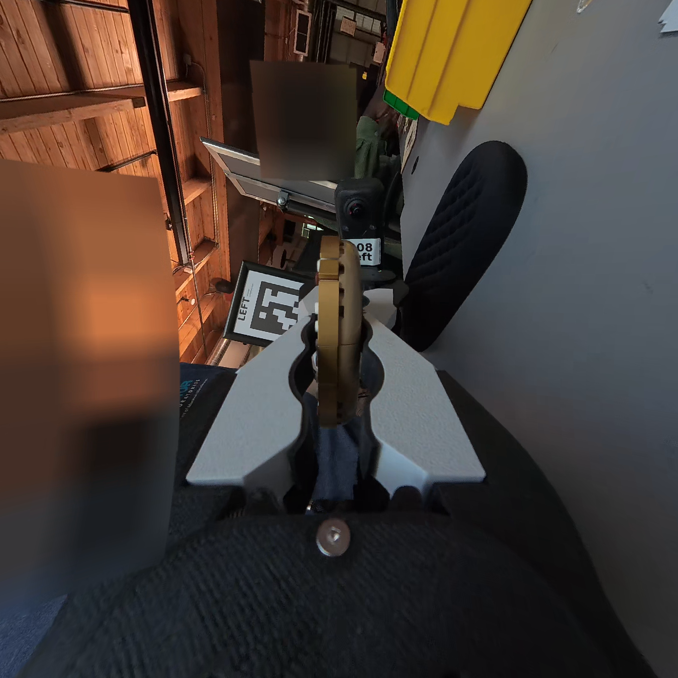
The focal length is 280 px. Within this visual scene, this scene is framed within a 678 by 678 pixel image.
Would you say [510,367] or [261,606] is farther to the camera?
[510,367]

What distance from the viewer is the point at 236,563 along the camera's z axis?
0.05m

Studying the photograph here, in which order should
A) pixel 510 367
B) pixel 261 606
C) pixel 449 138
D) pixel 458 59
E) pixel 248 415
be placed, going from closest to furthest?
pixel 261 606 → pixel 248 415 → pixel 510 367 → pixel 458 59 → pixel 449 138

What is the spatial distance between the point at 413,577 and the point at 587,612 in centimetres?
2.8

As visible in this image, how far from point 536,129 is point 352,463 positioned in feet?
0.96

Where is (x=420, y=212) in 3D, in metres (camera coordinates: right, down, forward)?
(0.126, -0.195, 0.439)

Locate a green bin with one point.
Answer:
(399, 106)

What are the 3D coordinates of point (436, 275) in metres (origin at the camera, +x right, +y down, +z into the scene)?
(0.085, -0.056, 0.249)

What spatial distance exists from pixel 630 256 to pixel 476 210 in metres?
0.11

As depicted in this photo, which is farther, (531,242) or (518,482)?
(531,242)

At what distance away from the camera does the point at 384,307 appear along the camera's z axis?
209 millimetres

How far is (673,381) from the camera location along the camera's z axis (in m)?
0.09

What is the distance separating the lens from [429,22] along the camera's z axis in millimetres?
244

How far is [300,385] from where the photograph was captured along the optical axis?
104 mm

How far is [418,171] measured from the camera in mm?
530

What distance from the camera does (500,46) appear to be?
255 mm

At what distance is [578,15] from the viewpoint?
0.17 metres

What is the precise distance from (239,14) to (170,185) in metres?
2.26
